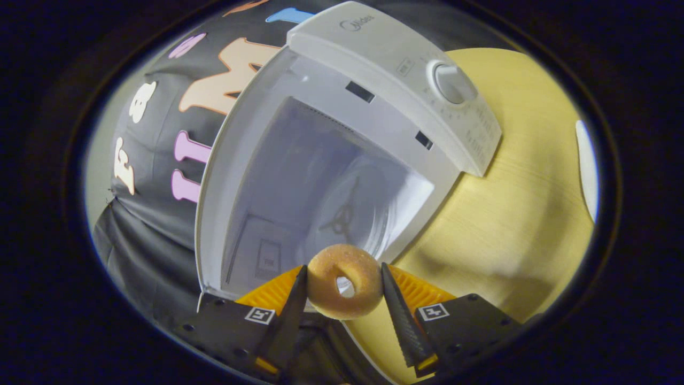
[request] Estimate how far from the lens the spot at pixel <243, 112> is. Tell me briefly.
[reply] The depth is 9.0 centimeters.
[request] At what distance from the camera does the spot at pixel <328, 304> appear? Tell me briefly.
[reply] Its depth is about 10.3 centimeters.
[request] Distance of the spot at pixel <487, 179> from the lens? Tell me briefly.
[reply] Depth: 15.6 centimeters.
